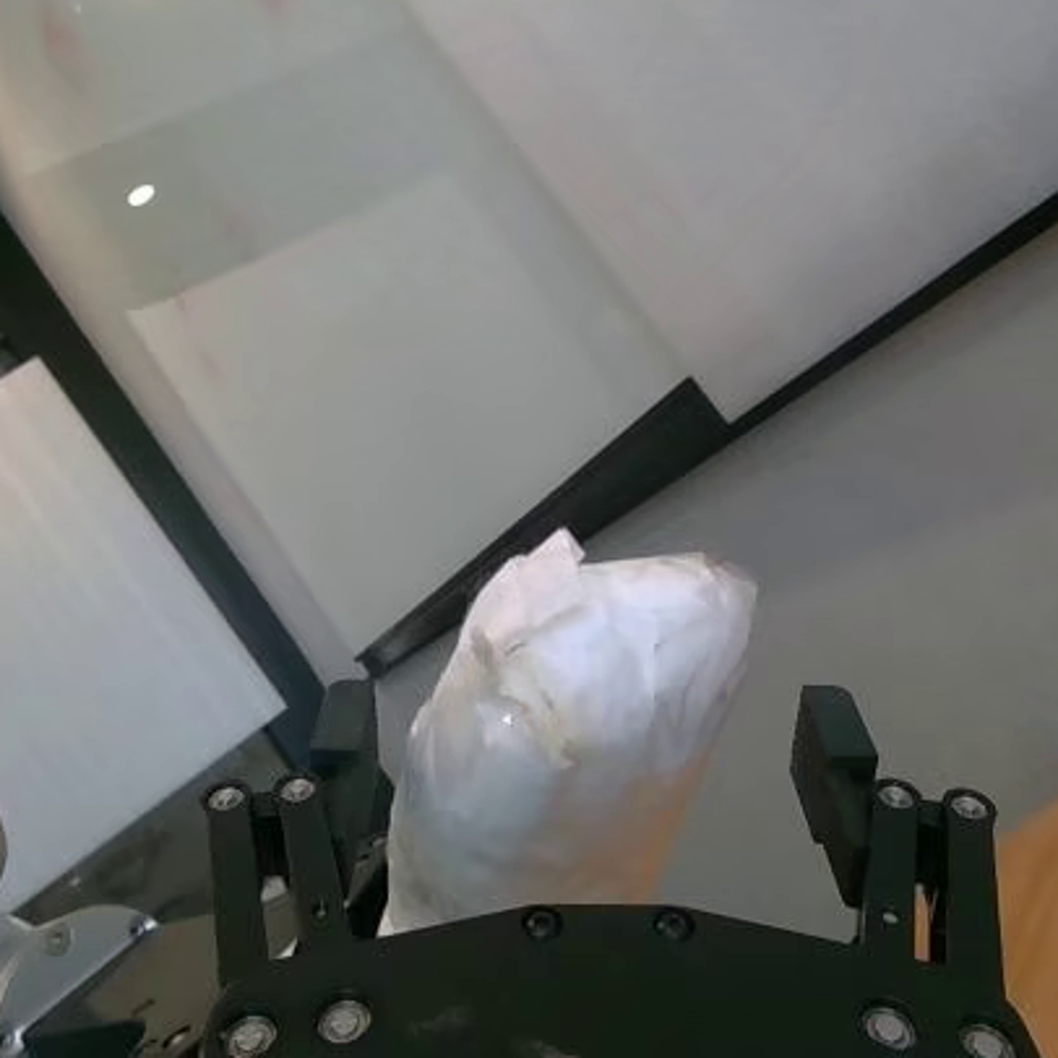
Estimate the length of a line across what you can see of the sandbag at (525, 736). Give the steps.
True size ≈ 4.2 cm
Endpoints: (429, 697), (687, 802)
Apparent size = √((687 − 429)² + (802 − 697)²) = 279 px
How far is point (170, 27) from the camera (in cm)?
116.5
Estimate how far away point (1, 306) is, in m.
2.459
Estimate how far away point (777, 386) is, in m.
0.654
